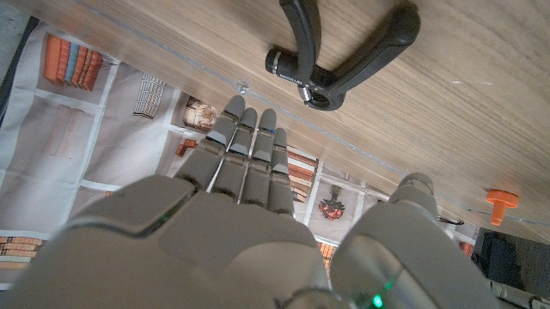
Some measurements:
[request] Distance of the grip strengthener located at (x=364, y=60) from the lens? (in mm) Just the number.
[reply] 151
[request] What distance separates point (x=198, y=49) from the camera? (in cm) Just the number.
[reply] 29.2
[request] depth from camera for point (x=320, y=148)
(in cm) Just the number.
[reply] 52.4
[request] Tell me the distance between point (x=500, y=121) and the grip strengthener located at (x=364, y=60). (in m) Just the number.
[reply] 0.146
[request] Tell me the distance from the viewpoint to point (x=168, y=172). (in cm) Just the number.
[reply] 58.7
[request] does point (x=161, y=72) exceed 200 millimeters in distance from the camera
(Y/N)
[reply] Y
